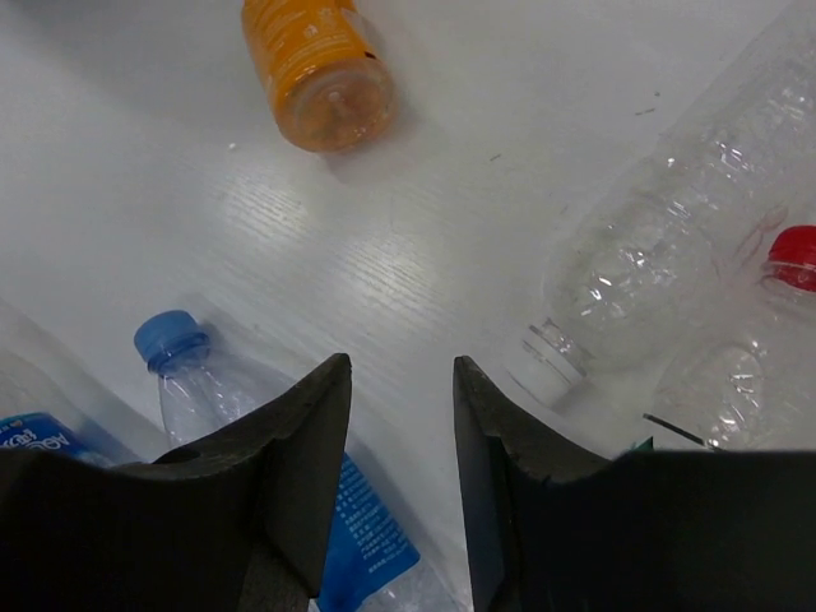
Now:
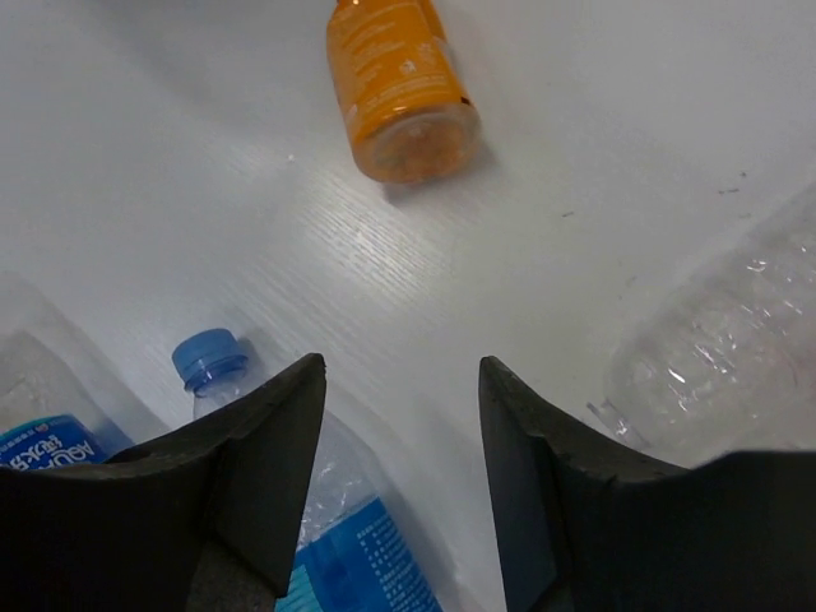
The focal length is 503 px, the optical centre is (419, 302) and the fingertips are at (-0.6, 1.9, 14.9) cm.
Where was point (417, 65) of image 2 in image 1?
[319, 28]
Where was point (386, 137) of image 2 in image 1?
[305, 101]
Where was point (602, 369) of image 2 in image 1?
[543, 293]
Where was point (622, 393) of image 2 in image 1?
[562, 312]
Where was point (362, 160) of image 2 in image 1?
[289, 131]
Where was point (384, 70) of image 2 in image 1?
[290, 38]
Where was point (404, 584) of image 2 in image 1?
[372, 525]
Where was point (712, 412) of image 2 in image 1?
[646, 315]
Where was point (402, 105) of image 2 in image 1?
[310, 65]
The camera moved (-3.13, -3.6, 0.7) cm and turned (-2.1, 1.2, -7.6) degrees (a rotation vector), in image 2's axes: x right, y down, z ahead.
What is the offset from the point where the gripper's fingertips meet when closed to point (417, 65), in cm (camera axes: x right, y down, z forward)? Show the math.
Match in image 1: (319, 28)
Lens distortion: small
With the camera's turn undone = (319, 28) rotated by (2.1, -1.2, 7.6) degrees = (345, -9)
Parallax in y = -9 - 65 = -74 px
Pixels from centre = -9 - 302 = -311 px
Depth = (focal length × move down - pixels from centre × move ahead) / parallax = (503 × (-3.6) - (-311) × 0.7) / (-74) = (-1810.8 - (-217.7)) / (-74) = -1593.1 / (-74) = 21.5 cm
Right of the camera = (x - centre x) × depth / focal length = (417 - 419) × 21.5 / 503 = -0.1 cm
Down from the camera = (y - centre y) × depth / focal length = (65 - 302) × 21.5 / 503 = -10.1 cm
Offset = (right, down, depth) - fingertips = (-0.1, -10.1, 21.5) - (-0.6, 1.9, 14.9) = (0.5, -12.0, 6.6) cm
Between the fingers? no
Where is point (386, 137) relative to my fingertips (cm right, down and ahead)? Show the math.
Match in image 1: (305, 101)
Lens distortion: small
With the camera's turn undone = (305, 101) rotated by (2.1, -1.2, 7.6) degrees = (321, 64)
Parallax in y = 64 - 137 = -73 px
Pixels from centre = 64 - 302 = -238 px
Depth = (focal length × move down - pixels from centre × move ahead) / parallax = (503 × (-3.6) - (-238) × 0.7) / (-73) = (-1810.8 - (-166.6)) / (-73) = -1644.2 / (-73) = 22.5 cm
Right of the camera = (x - centre x) × depth / focal length = (386 - 419) × 22.5 / 503 = -1.5 cm
Down from the camera = (y - centre y) × depth / focal length = (137 - 302) × 22.5 / 503 = -7.4 cm
Offset = (right, down, depth) - fingertips = (-1.5, -7.4, 22.5) - (-0.6, 1.9, 14.9) = (-0.9, -9.3, 7.6) cm
Between the fingers? no
